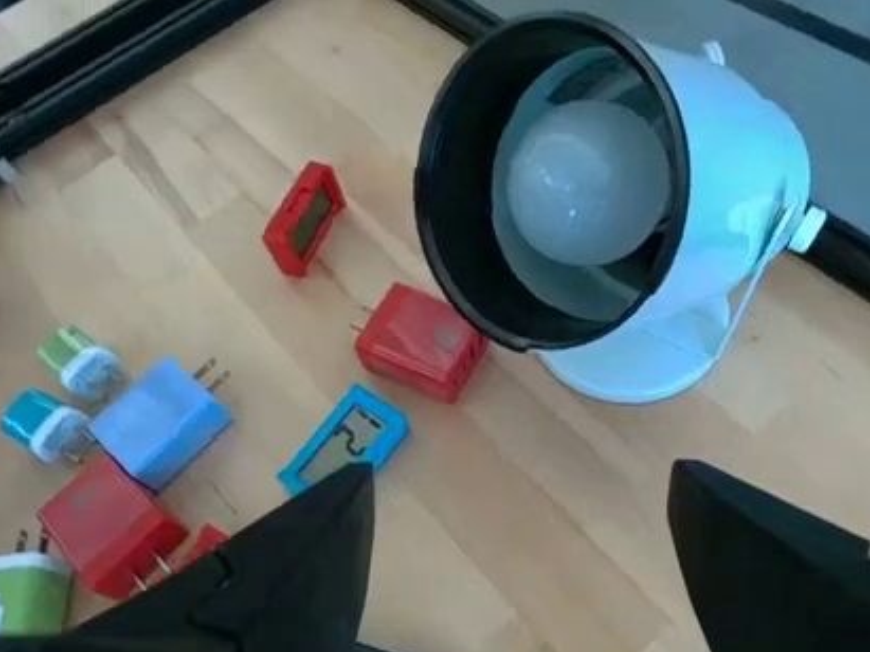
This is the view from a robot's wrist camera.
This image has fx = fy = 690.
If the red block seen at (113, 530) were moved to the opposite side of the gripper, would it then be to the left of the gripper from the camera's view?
no
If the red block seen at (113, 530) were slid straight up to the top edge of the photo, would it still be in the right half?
no
